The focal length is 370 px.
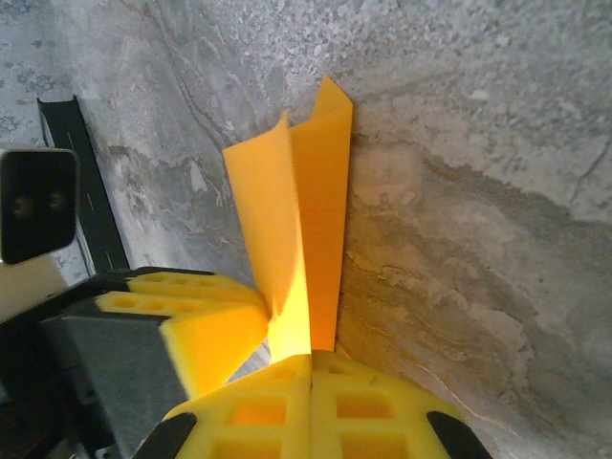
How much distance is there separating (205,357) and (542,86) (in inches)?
4.85

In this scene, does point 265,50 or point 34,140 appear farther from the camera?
point 34,140

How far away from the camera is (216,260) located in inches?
8.36

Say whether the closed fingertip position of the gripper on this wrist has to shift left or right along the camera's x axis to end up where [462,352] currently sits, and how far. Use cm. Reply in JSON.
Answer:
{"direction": "right", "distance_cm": 3.6}

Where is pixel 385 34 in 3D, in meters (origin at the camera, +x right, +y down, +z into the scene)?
(0.017, -0.043, 0.081)

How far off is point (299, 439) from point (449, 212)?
5.4 centimetres

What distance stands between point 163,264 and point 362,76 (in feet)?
0.952

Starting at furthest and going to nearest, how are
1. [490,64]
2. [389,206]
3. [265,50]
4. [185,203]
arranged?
[185,203], [265,50], [389,206], [490,64]

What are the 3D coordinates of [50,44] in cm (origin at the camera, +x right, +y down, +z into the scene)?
(-38.5, -27.8, 55.3)

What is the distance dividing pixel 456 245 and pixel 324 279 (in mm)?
47

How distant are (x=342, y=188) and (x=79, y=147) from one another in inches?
19.34

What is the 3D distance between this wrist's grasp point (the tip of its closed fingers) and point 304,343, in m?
0.037

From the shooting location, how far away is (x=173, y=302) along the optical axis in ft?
0.472

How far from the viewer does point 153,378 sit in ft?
0.417

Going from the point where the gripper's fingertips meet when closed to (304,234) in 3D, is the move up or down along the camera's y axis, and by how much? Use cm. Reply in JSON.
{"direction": "up", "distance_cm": 3.4}

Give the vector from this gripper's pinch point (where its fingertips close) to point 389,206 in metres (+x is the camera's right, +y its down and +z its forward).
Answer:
(0.020, -0.041, 0.001)

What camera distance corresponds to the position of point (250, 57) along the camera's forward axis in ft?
0.417

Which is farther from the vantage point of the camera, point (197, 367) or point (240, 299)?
point (240, 299)

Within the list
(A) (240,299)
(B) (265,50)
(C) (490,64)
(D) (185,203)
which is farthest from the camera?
(D) (185,203)

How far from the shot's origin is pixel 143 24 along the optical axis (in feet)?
0.670

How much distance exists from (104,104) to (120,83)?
8.7cm

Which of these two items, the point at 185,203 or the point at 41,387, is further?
the point at 185,203

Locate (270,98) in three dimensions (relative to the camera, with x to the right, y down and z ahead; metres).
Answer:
(-0.012, -0.044, 0.124)

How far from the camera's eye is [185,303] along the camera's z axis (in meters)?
0.143

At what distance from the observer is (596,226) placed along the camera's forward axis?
60 mm

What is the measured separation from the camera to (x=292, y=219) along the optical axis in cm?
11.5

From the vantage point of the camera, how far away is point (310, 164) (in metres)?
0.103
